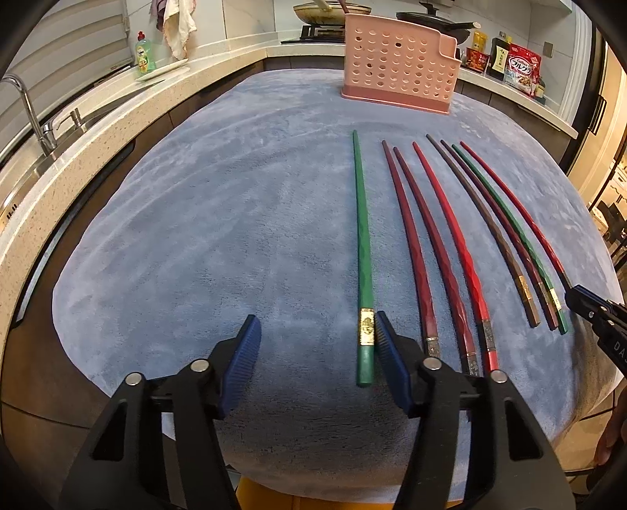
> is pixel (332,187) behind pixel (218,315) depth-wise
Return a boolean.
True
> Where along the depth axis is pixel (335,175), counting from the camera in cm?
18.9 cm
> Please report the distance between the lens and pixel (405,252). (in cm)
14.6 cm
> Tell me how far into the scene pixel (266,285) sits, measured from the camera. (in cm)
13.3 cm
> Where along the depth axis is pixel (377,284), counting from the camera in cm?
13.3 cm
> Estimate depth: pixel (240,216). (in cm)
16.3 cm
